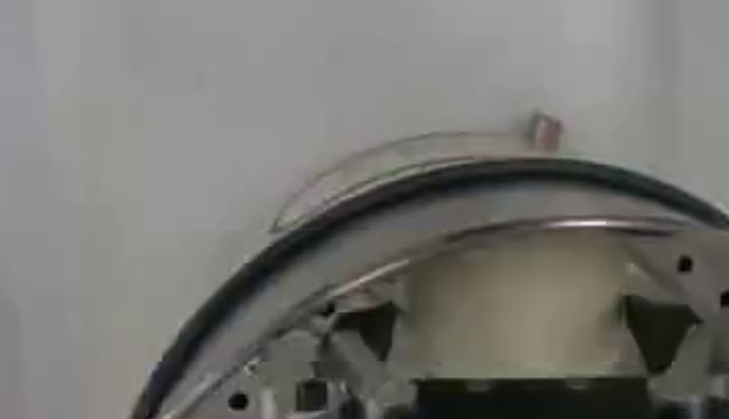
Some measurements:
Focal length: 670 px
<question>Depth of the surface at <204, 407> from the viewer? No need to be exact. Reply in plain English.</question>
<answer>0.25 m, roughly.</answer>
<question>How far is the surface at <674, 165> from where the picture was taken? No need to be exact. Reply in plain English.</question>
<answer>Approximately 0.39 m.</answer>
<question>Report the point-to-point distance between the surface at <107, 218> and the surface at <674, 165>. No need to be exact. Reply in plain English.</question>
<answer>My estimate is 0.33 m.</answer>
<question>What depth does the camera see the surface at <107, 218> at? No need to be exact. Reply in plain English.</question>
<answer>0.39 m from the camera.</answer>
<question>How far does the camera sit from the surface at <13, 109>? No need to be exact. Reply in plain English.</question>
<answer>The depth is 0.37 m.</answer>
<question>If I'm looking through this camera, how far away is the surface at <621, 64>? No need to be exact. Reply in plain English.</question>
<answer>The surface at <621, 64> sits about 0.37 m away.</answer>
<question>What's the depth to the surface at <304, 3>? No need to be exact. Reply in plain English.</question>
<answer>Around 0.36 m.</answer>
